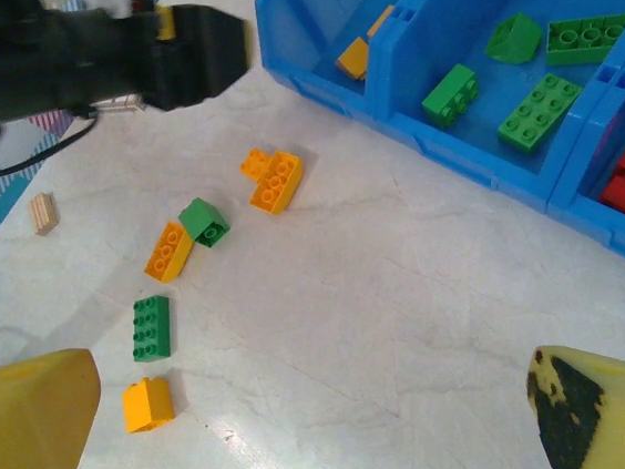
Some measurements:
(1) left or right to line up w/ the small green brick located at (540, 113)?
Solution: Right, I think.
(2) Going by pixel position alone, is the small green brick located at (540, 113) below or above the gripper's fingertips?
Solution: In the shot, the small green brick located at (540, 113) is above the gripper's fingertips.
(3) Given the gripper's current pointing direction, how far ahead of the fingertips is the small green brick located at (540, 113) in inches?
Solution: About 11.0 in along the axis.
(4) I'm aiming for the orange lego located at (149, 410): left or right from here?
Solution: Going by the photo, left.
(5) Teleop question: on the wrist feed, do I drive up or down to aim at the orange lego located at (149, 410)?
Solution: Camera frame says down.
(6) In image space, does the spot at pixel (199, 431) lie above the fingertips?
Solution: No.
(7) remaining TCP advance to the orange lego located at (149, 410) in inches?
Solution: Close to 8.3 in.
